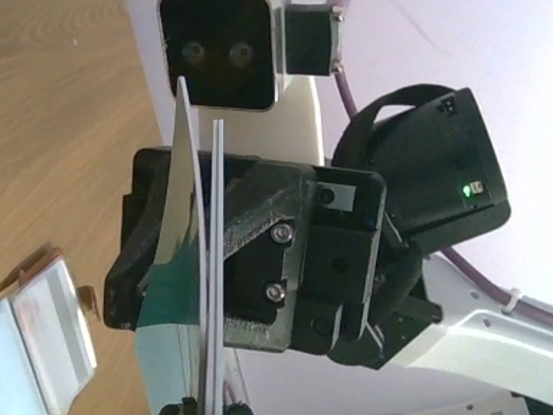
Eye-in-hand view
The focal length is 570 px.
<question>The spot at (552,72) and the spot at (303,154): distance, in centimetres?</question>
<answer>Approximately 54.3cm.</answer>
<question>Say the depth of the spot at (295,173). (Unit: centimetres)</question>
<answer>Approximately 19.2cm.</answer>
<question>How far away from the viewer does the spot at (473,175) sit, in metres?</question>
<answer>Approximately 0.262m.</answer>
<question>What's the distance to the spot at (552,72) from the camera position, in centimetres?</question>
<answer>Approximately 66.0cm.</answer>
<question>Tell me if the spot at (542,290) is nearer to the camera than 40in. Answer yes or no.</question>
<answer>Yes.</answer>
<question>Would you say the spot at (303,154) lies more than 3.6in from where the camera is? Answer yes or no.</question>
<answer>Yes.</answer>
